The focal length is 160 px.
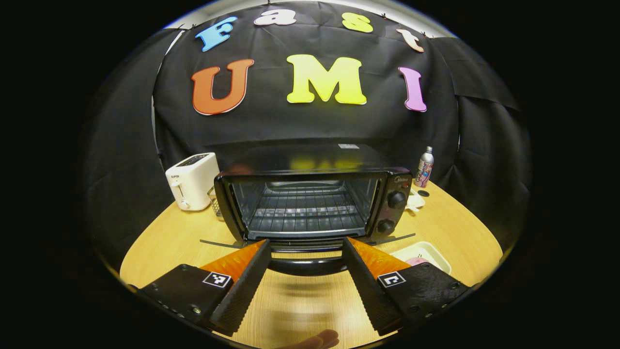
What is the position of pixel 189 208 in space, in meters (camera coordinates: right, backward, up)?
(-0.363, -0.358, -0.110)

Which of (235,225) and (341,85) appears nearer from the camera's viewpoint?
(235,225)

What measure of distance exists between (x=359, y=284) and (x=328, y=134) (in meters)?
0.615

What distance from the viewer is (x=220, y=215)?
1.148 ft

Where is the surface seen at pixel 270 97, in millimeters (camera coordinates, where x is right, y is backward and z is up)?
(-153, -538, 366)

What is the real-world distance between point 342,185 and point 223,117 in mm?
560

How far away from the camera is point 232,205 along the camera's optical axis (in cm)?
22.9

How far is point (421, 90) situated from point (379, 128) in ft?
1.333

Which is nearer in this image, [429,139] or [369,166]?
[369,166]

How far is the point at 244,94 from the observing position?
513 millimetres

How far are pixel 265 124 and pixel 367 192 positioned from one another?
49.6 centimetres

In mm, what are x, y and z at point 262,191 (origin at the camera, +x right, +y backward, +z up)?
(-120, -394, -43)

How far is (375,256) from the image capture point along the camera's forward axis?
100 mm

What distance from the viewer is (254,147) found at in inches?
23.69

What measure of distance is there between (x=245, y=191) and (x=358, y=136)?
1.795ft

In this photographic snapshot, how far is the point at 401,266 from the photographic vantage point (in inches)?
3.02

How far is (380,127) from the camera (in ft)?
2.048

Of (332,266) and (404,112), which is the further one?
(404,112)

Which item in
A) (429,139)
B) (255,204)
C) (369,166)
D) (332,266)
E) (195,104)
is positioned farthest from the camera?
(429,139)

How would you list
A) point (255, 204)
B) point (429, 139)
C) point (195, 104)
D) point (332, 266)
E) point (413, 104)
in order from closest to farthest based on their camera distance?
1. point (332, 266)
2. point (255, 204)
3. point (195, 104)
4. point (413, 104)
5. point (429, 139)

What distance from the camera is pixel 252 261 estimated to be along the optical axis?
9.8 cm

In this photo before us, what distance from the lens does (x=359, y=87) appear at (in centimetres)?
55.3

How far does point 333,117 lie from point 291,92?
212 mm
